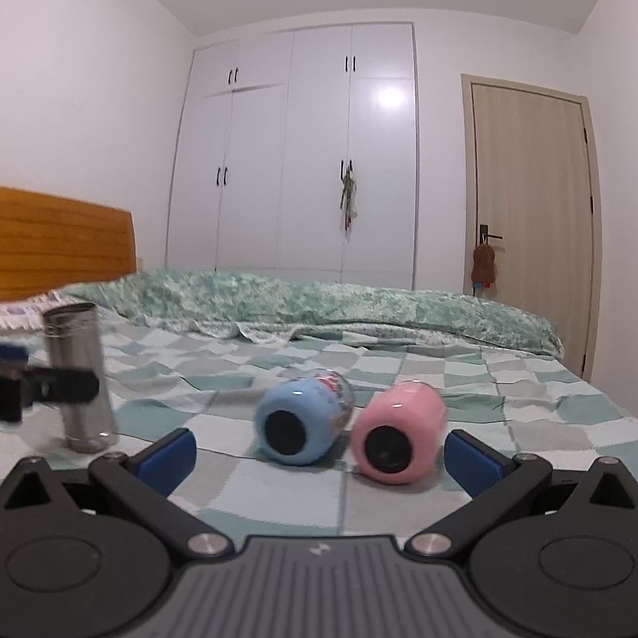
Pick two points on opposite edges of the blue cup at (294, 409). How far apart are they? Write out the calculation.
True size: about 8.1 cm
Edge pixels: (267, 390), (337, 440)
Apparent size = sqrt((337 - 267)^2 + (440 - 390)^2) = 86 px
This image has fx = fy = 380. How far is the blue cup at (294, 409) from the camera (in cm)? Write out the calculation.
Distance = focal length * true size / apparent size = 380 * 8.1 / 86 = 35.8 cm
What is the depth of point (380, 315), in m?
1.061
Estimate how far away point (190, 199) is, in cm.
242.4
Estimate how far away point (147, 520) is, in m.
0.062
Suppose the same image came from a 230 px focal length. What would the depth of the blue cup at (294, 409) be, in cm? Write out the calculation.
Distance = focal length * true size / apparent size = 230 * 8.1 / 86 = 21.7 cm
